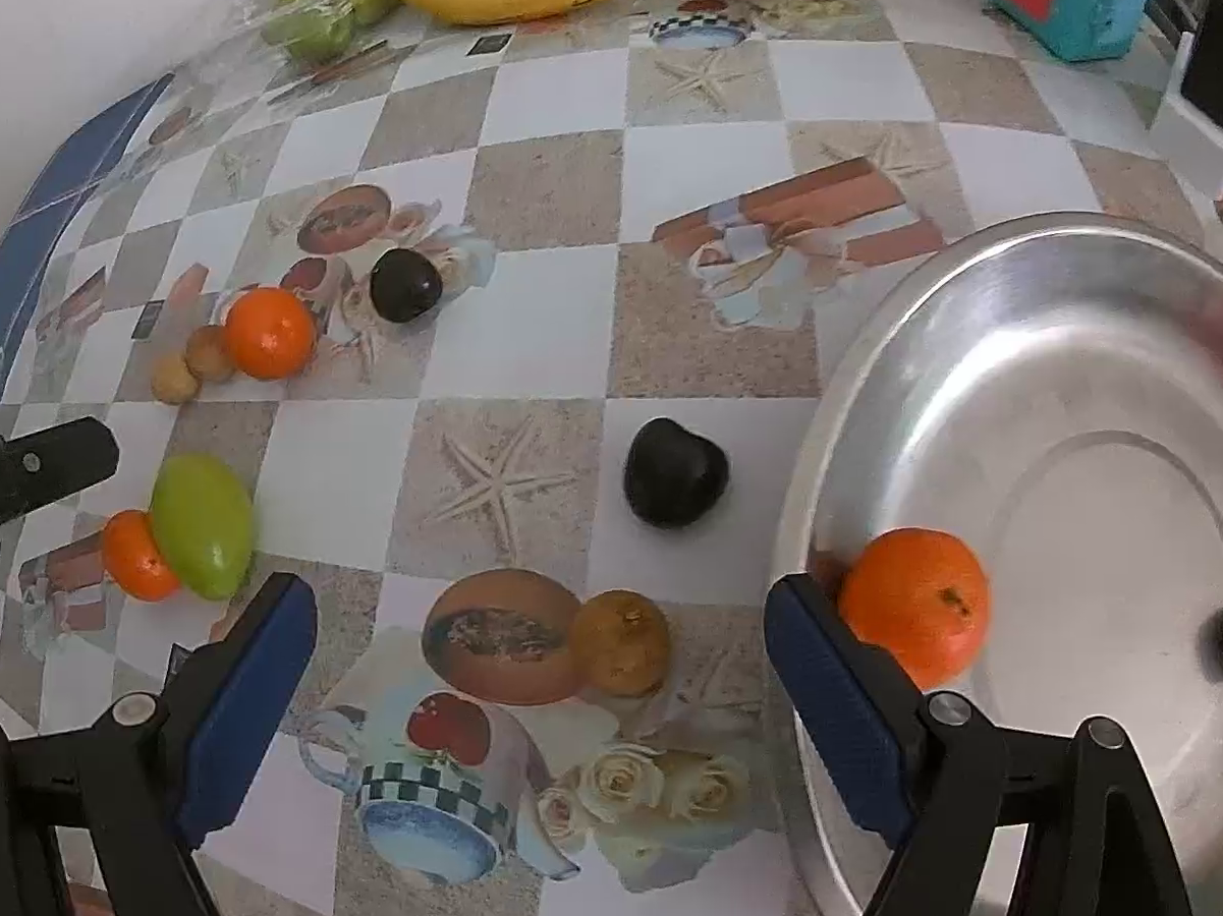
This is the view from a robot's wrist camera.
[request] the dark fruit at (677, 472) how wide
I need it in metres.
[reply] Approx. 0.027 m.
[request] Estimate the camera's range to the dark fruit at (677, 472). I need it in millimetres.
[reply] Approx. 159 mm.
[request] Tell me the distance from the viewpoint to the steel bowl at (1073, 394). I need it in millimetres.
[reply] Approx. 144 mm.
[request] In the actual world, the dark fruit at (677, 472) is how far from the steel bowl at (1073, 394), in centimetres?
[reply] Approx. 13.6 cm.
